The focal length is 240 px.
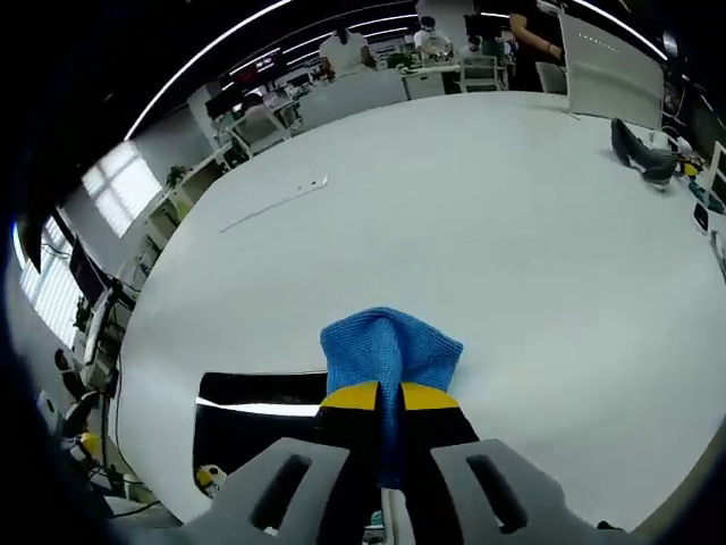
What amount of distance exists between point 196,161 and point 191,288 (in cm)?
452.3

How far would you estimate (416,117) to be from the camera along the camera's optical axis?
0.562 m

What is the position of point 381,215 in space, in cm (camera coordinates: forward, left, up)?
(30.5, -1.0, 8.1)

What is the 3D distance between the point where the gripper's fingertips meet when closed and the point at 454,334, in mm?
74

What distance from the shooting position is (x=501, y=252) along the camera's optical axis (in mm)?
212

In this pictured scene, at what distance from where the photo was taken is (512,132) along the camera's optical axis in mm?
384

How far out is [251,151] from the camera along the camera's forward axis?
1779 mm

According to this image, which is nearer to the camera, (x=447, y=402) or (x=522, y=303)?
(x=447, y=402)

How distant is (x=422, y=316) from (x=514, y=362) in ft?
0.284

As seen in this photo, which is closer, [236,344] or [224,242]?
[236,344]

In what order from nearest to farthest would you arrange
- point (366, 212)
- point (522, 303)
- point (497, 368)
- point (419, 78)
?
point (497, 368), point (522, 303), point (366, 212), point (419, 78)

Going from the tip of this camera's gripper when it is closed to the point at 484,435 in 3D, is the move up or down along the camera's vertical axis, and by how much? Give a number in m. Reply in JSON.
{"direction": "down", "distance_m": 0.053}

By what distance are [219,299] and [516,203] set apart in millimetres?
437

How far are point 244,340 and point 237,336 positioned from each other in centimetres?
1.7

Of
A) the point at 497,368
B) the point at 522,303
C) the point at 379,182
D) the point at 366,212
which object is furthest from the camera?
the point at 379,182

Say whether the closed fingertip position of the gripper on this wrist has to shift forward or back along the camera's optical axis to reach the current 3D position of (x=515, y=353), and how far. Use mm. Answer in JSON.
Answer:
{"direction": "forward", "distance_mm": 25}

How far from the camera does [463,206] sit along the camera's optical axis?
27.1 centimetres

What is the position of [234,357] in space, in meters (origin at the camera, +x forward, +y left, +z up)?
(0.233, 0.164, -0.093)

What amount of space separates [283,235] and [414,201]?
206mm

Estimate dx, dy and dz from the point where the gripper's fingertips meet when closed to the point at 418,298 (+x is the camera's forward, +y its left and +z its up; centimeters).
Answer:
(8.4, -2.8, 3.7)

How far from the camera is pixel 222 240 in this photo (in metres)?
0.436

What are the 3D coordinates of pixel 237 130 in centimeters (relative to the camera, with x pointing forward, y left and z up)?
(160.8, 124.7, 134.2)

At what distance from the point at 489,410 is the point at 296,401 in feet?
0.503

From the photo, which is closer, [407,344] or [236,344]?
[407,344]

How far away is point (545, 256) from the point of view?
19.5cm

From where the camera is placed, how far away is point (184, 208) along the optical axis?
2.920 metres

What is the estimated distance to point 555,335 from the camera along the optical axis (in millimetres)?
148
